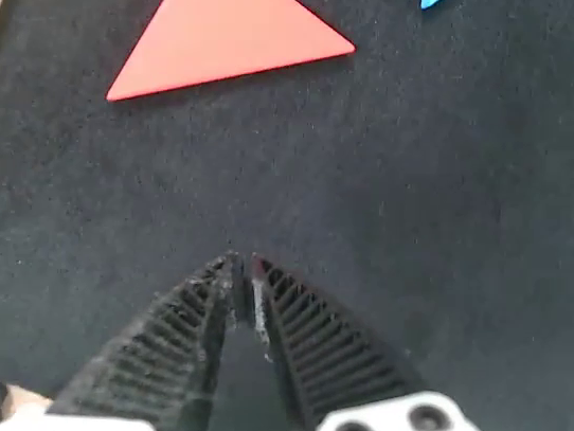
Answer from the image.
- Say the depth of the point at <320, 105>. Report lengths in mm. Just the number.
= 197
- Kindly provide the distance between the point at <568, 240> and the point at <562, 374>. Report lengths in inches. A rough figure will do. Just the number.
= 3
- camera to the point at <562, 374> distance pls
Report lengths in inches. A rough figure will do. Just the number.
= 10
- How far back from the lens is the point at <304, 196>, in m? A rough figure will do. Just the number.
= 0.21
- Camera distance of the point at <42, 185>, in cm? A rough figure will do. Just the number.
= 18
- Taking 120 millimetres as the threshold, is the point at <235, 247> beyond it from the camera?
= yes
